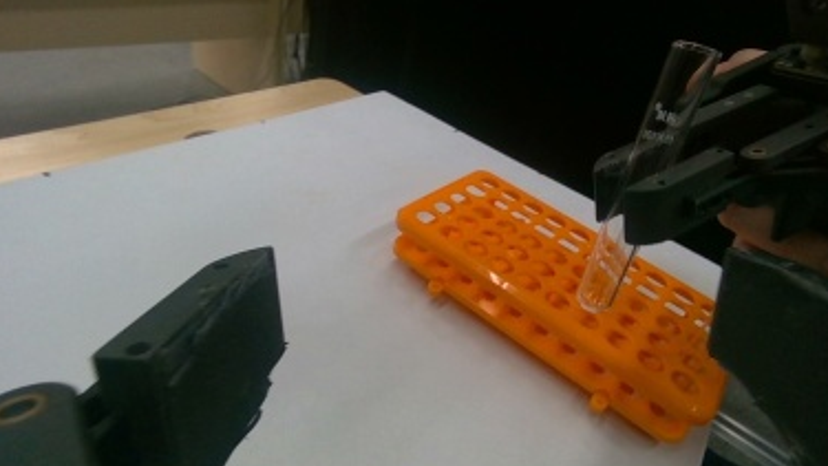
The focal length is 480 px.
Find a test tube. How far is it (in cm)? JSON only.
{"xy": [692, 60], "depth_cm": 14.6}
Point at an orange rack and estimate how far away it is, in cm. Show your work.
Pixel: (495, 248)
Edge pixels: (405, 206), (721, 395)
Size in the image = √((721 - 405)² + (395 - 206)²) = 368 px
Real size ≈ 24.4 cm
Depth = focal length × real size / size in the image = 480 × 24.4 / 368 = 31.8 cm
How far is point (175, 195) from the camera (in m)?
0.39
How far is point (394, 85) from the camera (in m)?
1.47
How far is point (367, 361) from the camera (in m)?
0.31
